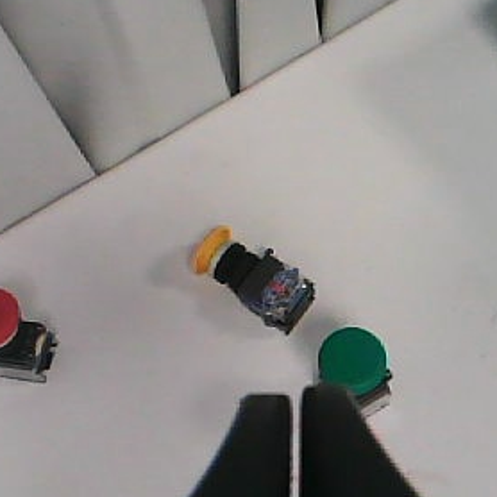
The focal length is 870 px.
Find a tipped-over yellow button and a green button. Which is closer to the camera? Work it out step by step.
Tipped-over yellow button: at (220, 235), depth ≈ 58.0 cm
Green button: at (351, 356), depth ≈ 48.7 cm
Compare the depths: 48.7 < 58.0
Closer: green button
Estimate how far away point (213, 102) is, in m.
0.666
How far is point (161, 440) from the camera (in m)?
0.552
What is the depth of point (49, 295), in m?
0.605
